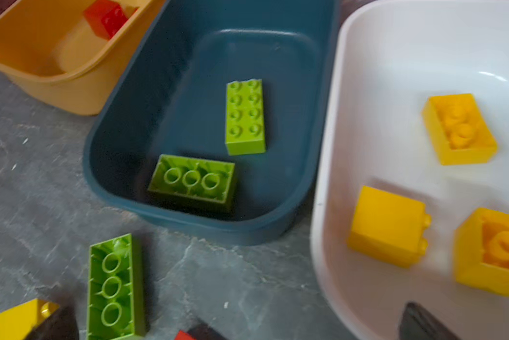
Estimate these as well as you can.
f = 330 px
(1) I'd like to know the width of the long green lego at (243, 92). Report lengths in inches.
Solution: Around 1.3 in
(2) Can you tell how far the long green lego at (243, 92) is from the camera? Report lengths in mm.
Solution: Around 298 mm
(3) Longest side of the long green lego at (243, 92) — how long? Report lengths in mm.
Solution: Around 66 mm
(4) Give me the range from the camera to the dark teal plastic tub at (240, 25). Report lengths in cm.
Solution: Around 36.2 cm
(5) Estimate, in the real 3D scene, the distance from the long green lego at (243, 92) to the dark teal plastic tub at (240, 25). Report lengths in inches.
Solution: Around 4.0 in
